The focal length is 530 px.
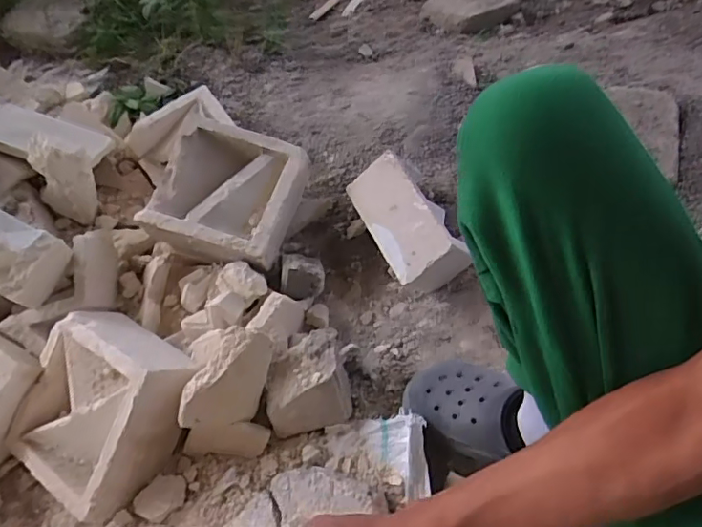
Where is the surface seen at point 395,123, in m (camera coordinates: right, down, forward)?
(0.086, -0.262, 0.972)

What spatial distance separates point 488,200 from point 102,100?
896 mm

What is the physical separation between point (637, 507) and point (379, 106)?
80.6cm

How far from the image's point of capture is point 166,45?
1177 millimetres

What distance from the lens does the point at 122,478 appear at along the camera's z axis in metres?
0.71

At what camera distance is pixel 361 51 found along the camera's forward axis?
4.197ft

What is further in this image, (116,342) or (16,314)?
(16,314)

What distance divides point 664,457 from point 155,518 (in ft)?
2.03

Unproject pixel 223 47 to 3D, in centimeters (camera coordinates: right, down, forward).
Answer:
(-27.3, -47.3, 116.1)

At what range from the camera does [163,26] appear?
1198 mm

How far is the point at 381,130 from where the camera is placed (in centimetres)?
97.0

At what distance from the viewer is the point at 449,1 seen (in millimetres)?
1382

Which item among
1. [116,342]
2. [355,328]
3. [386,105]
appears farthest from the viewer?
[386,105]

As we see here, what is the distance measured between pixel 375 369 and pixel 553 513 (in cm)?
42.3

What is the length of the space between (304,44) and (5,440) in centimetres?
100.0

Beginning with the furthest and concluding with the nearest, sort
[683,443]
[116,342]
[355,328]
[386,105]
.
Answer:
[386,105] > [355,328] > [116,342] > [683,443]

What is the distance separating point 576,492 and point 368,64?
1.06m

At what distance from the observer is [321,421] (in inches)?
29.05

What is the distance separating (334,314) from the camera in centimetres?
86.0

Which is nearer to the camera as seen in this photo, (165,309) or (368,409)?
(368,409)

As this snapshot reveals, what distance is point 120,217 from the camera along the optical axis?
0.98 meters

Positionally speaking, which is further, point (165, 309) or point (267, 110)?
point (267, 110)

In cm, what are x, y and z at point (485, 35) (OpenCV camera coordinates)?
(32.9, -55.5, 122.8)
